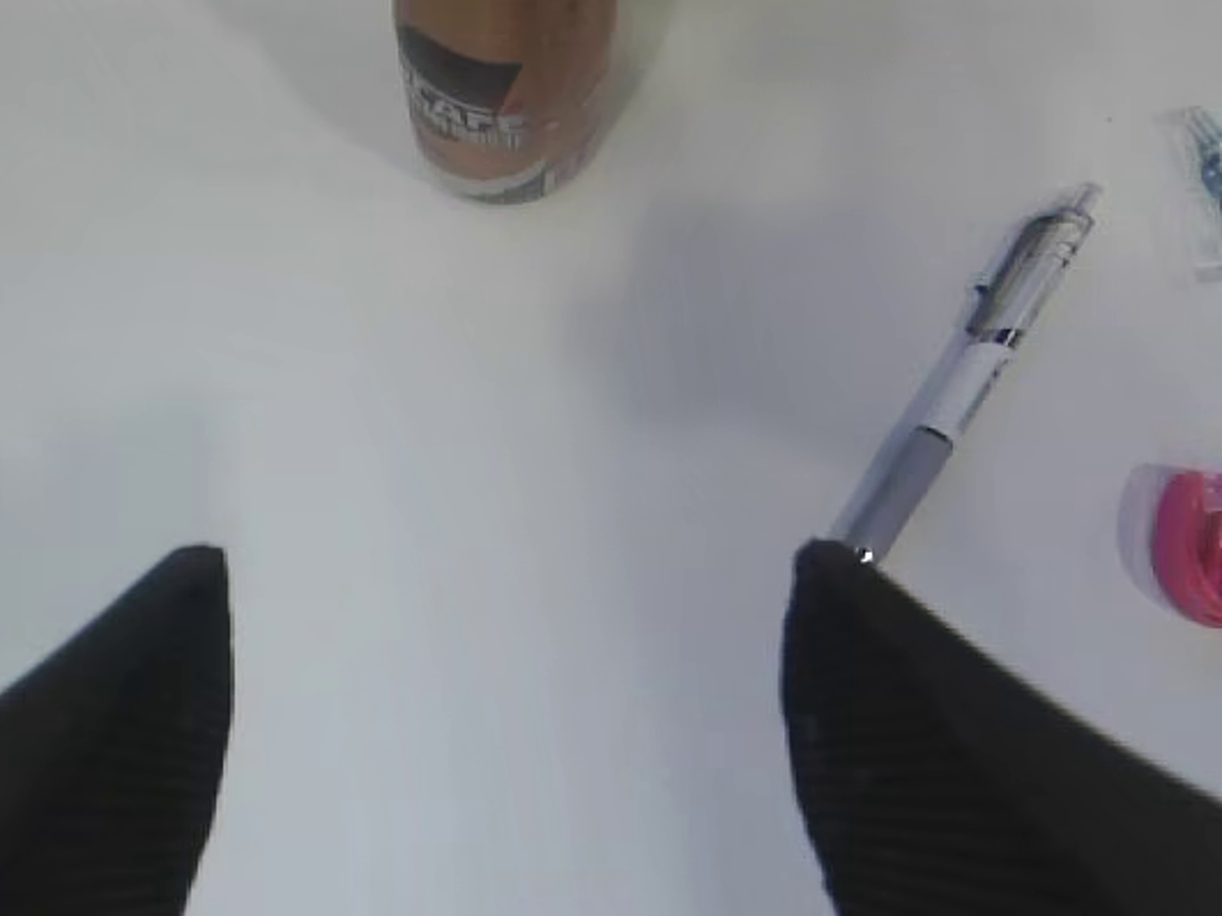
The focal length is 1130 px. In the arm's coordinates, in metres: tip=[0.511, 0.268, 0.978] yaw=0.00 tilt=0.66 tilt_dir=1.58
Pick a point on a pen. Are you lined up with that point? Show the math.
Pen: pixel (1025, 281)
Going straight down, the gripper lands at: (500, 647)
Error right in the image ≈ 0.153 m
Error up in the image ≈ 0.106 m
Image right, in the arm's axes = (cos(yaw), sin(yaw)) = (cos(0.00), sin(0.00)) = (1.000, 0.000)
Image up, in the arm's axes = (-sin(yaw), cos(yaw)) = (0.000, 1.000)
Move = error right × image right + error up × image up = 0.153 × (1.000, 0.000) + 0.106 × (0.000, 1.000) = (0.153, 0.106) m
Target = tip + move = (0.511, 0.268) + (0.153, 0.106) = (0.664, 0.374) m
Distance to move = √(0.153² + 0.106²) = 0.186 m
Lined up (within 0.02 m)? 0.186 ≥ 0.02, so no
